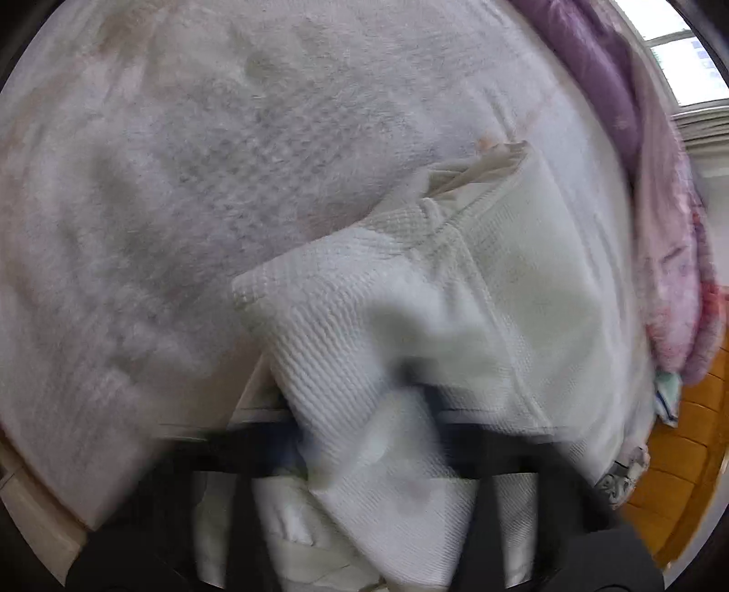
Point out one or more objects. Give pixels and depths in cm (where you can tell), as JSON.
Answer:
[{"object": "purple quilt", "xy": [592, 73]}, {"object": "fuzzy white blanket", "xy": [182, 181], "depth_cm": 11.4}, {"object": "cream waffle-knit garment", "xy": [455, 291]}]

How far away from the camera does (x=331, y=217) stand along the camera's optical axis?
0.479 feet

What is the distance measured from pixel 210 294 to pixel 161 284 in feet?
0.090

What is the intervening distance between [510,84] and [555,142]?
0.098 m

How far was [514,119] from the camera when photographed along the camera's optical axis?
0.228 meters

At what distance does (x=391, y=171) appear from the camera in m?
0.160

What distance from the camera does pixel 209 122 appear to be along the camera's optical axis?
0.117 m

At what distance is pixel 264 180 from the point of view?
13.2cm

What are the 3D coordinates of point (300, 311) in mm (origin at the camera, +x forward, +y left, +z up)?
(78, 18, -5)

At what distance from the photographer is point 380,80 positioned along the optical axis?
15.7 centimetres

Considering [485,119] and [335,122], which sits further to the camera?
[485,119]

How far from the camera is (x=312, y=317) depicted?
0.079 m

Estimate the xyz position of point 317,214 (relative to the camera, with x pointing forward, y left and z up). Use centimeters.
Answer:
(14.3, 2.5, 4.2)

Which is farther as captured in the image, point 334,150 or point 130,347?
point 334,150

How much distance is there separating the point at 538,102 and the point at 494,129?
170 mm

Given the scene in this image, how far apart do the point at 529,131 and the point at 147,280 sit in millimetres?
372

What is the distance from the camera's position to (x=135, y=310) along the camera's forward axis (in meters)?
0.106

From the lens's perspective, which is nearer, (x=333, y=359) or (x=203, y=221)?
(x=333, y=359)
